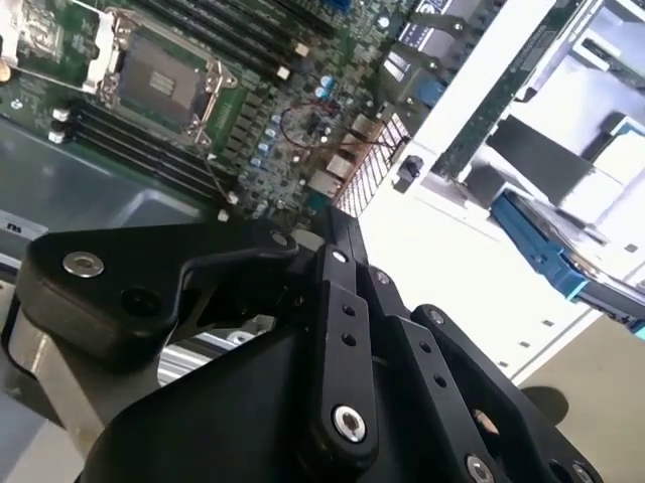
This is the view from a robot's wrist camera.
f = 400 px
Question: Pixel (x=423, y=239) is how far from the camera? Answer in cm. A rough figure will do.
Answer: 41 cm.

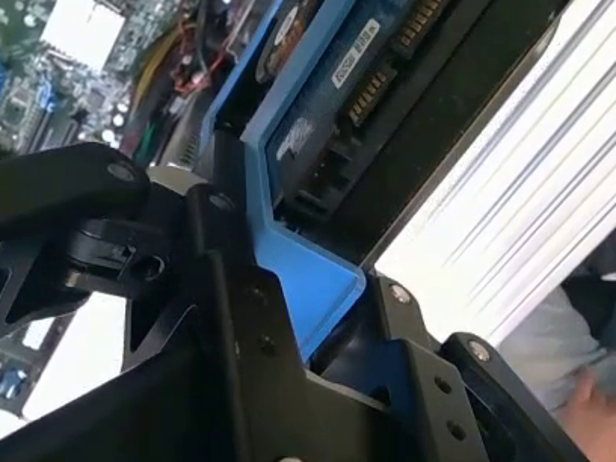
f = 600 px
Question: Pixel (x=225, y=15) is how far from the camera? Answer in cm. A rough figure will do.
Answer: 35 cm.

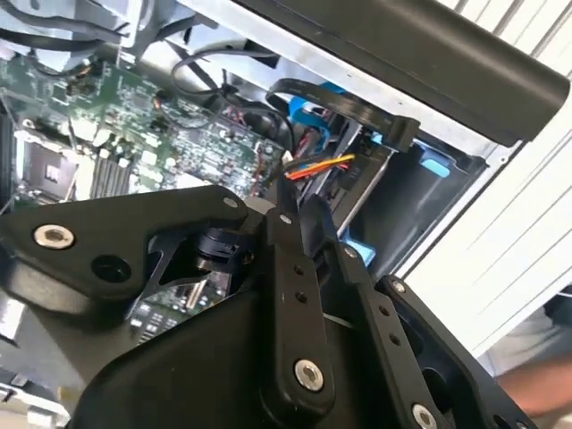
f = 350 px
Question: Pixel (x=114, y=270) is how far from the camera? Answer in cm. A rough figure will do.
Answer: 7 cm.

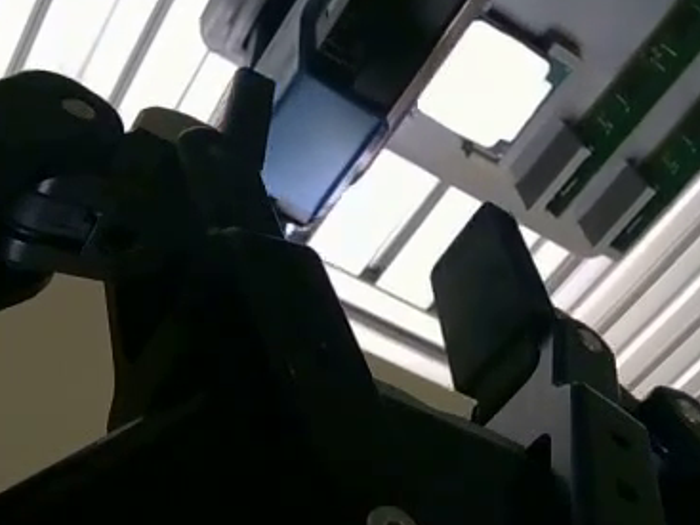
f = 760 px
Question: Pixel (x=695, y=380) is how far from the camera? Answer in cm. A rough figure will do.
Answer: 41 cm.

